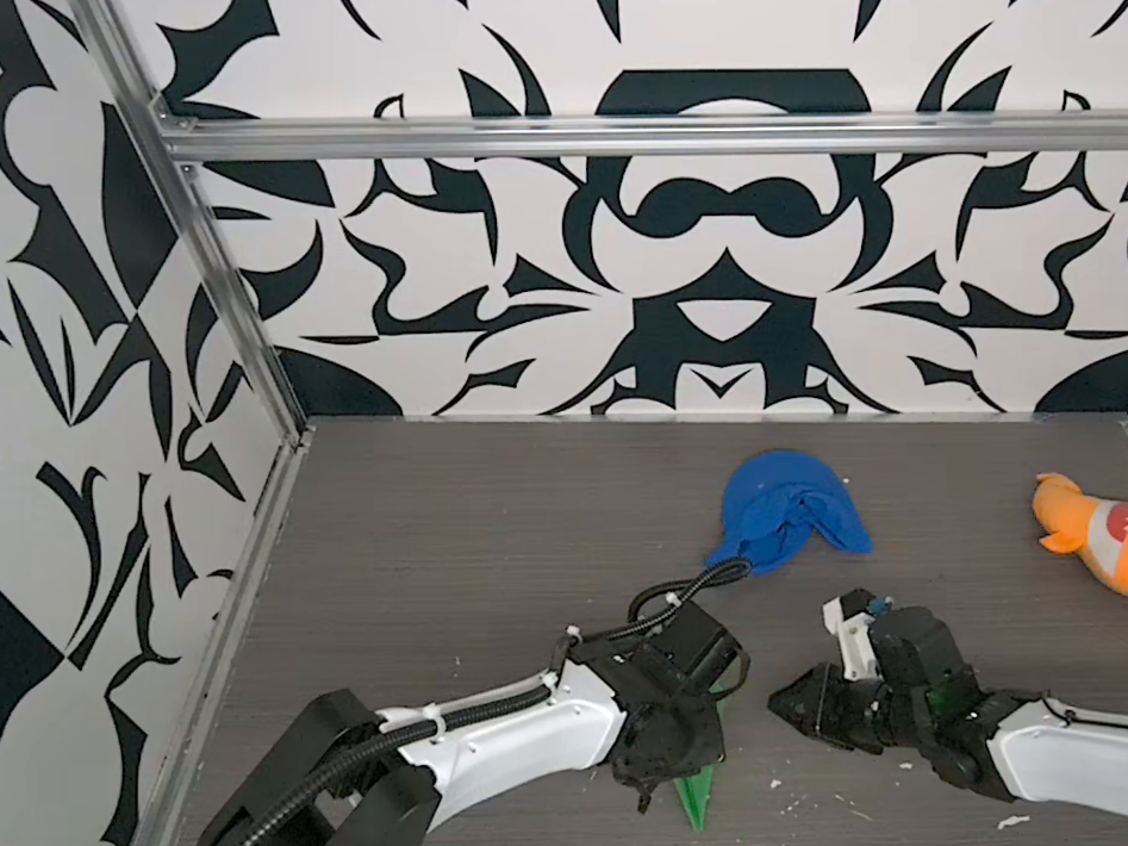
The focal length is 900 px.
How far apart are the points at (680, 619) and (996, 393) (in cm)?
74.8
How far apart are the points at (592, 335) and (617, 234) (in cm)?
15.0
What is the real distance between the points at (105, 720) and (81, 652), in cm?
8.2
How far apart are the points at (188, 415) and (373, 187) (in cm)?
34.2
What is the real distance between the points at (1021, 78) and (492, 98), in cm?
55.0
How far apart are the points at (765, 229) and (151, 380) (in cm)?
71.0
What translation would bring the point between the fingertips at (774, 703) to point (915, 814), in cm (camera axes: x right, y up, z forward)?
13.7, -10.5, -1.9
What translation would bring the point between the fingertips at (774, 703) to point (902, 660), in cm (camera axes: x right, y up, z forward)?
8.7, 7.1, -17.1
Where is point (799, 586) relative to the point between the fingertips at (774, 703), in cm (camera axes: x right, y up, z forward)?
4.9, 10.3, 18.3
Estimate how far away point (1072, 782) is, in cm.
60.6
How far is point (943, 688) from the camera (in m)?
0.73
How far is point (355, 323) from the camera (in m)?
1.16
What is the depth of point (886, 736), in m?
0.78
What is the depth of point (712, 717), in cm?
81.3
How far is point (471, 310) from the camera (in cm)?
115.5
